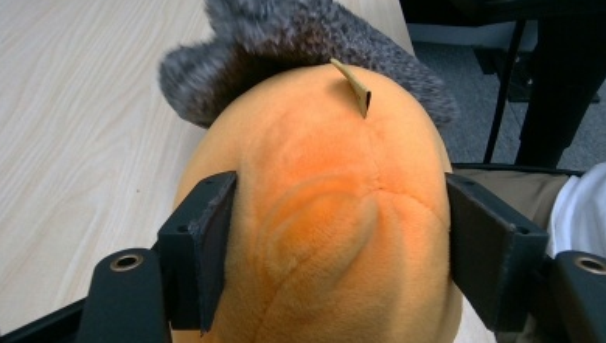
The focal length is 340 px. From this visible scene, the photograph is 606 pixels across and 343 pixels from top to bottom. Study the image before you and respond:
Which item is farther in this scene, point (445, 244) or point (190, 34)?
point (190, 34)

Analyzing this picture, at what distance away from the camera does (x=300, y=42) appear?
12.0 cm

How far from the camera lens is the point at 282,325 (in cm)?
7.6

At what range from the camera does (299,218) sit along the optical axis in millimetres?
76

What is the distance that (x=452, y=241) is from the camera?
0.286ft

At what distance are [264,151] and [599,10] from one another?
364 mm

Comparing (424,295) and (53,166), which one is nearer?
(424,295)

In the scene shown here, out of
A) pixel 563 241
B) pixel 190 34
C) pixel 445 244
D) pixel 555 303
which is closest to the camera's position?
pixel 555 303

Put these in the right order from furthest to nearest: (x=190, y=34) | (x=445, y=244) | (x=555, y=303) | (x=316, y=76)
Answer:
1. (x=190, y=34)
2. (x=316, y=76)
3. (x=445, y=244)
4. (x=555, y=303)

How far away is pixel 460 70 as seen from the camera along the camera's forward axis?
1323 mm

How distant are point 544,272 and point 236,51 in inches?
4.47

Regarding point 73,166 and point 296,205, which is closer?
point 296,205

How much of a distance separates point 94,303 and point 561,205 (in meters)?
0.36

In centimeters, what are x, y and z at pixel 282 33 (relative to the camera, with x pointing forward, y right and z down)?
(11.9, -0.7, -4.9)

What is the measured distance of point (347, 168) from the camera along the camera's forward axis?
81 millimetres

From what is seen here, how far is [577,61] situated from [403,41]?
21.3 cm

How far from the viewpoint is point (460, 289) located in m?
0.08

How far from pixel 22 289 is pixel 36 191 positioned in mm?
73

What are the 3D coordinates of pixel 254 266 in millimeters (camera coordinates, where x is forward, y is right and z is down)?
(80, -12, 22)

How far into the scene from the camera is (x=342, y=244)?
2.87 inches

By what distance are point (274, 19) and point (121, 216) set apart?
0.16 m

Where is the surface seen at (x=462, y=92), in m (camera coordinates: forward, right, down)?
(1.248, 0.592, -0.295)

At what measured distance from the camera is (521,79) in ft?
4.06
